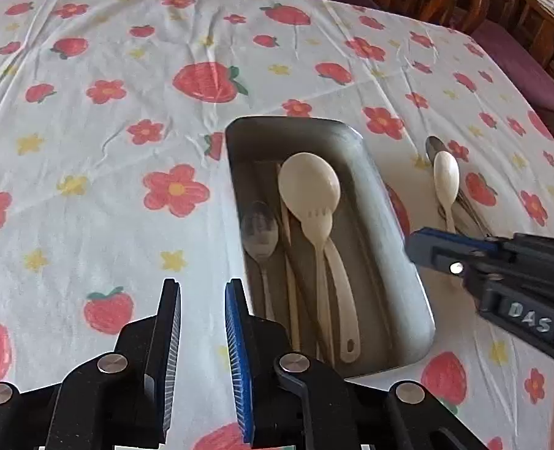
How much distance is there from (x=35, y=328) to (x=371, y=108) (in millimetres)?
415

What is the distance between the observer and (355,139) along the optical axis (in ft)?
1.040

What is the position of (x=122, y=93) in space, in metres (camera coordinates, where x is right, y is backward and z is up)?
(-0.160, -0.355, 0.138)

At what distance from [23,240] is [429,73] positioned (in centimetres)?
59.1

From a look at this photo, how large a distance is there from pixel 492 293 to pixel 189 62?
40.0cm

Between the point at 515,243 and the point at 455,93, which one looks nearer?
the point at 515,243

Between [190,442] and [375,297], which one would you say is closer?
[190,442]

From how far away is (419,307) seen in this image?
0.243 meters

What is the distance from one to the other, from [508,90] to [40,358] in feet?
2.664

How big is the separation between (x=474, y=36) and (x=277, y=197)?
3.487 feet

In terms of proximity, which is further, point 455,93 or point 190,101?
point 455,93

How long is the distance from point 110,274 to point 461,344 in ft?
0.954

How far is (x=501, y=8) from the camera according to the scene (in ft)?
4.082

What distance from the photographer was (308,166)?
31.4 centimetres

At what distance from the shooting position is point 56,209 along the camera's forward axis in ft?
0.871

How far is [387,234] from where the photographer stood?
0.284 meters

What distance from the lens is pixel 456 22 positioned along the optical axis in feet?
2.708

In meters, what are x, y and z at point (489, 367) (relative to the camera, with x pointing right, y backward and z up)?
(0.194, -0.280, -0.127)

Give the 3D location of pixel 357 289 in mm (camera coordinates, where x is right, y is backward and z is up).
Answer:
(65, -294, -51)

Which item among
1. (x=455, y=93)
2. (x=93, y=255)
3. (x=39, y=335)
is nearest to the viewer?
(x=39, y=335)

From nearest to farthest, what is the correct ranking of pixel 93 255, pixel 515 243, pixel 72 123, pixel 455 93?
pixel 515 243 < pixel 93 255 < pixel 72 123 < pixel 455 93

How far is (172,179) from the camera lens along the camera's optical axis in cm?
30.9

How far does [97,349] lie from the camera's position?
21.8cm
